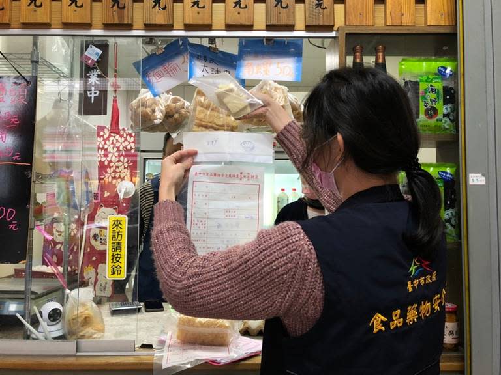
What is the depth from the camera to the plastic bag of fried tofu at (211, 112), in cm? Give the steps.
Edges: (188, 124), (239, 124)
True size parallel to the image plane ≈ 17.2 cm
Size in the image = 239 - 188 = 51 px
Focal length ≈ 440 px
Depth = focal length * true size / size in the image = 440 * 17.2 / 51 = 148.4 cm
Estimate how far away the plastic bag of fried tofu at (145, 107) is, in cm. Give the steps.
Edges: (144, 89), (144, 130)
True size parallel to the image plane ≈ 15.2 cm
Size in the image = 130 - 89 = 41 px
Depth = focal length * true size / size in the image = 440 * 15.2 / 41 = 163.1 cm
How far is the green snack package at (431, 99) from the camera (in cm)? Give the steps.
Edges: (427, 57), (427, 132)
True size parallel to the image plane ≈ 29.8 cm
Size in the image = 132 - 57 = 75 px
Depth = focal length * true size / size in the image = 440 * 29.8 / 75 = 174.8 cm
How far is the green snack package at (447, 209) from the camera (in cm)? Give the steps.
Edges: (448, 163), (448, 242)
True size parallel to the image plane ≈ 31.2 cm
Size in the image = 242 - 163 = 79 px
Depth = focal length * true size / size in the image = 440 * 31.2 / 79 = 173.8 cm
